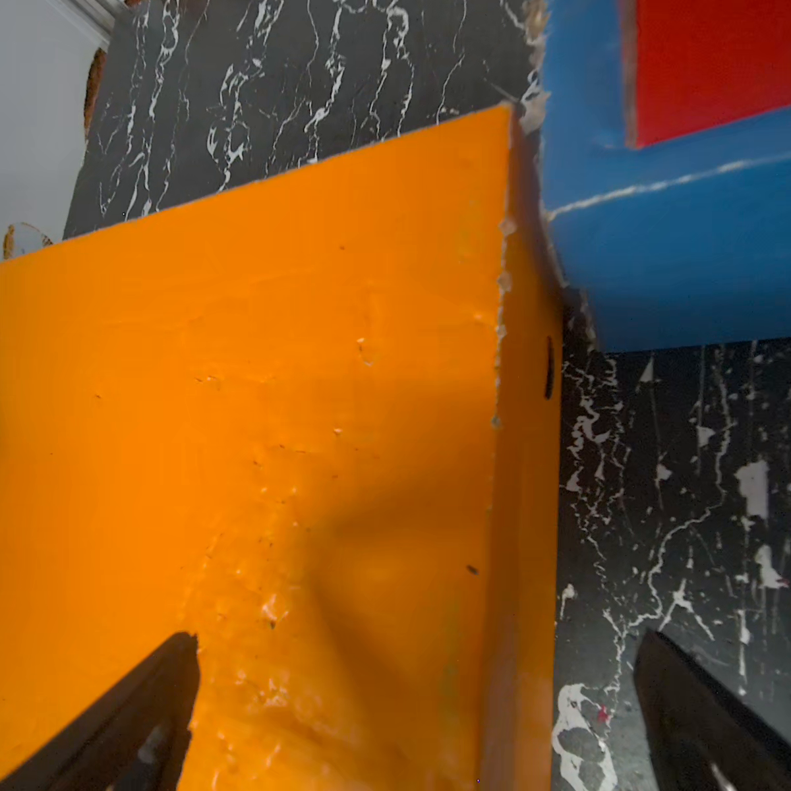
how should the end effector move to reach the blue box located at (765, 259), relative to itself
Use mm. Right by 91 millimetres / up by 67 millimetres / forward by 59 millimetres.
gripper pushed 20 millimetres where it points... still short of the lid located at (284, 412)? Yep.
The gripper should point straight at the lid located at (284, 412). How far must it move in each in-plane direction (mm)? Left by 41 millimetres / up by 27 millimetres.
